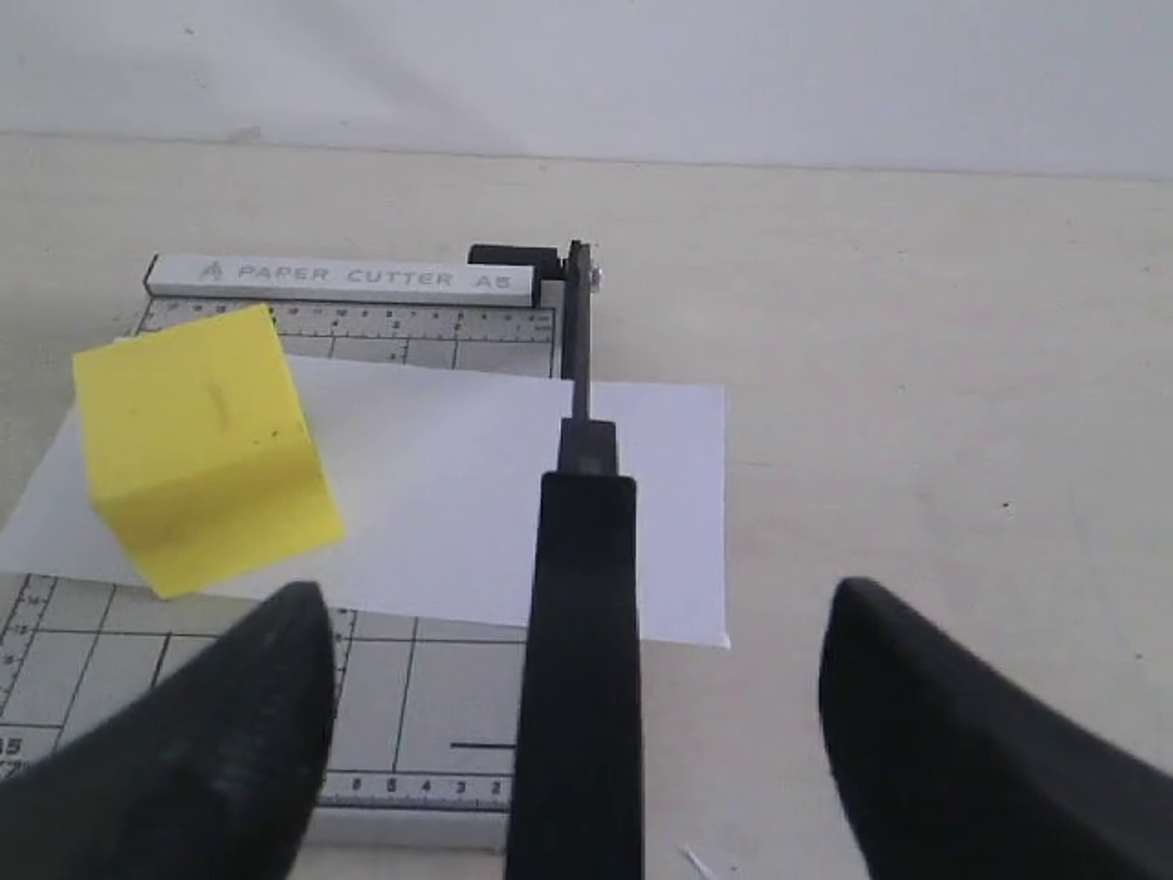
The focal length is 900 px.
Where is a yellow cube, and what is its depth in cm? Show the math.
Position in the image: (209, 486)
Edge pixels: (155, 334), (239, 573)
Span in the image = √((239 - 155)² + (573 - 334)²) = 253 px
True span ≈ 8.2 cm
Depth = focal length × true span / span in the image = 900 × 8.2 / 253 = 29.2 cm
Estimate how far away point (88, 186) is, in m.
0.497
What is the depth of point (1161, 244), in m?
0.468
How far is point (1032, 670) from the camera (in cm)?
32.4
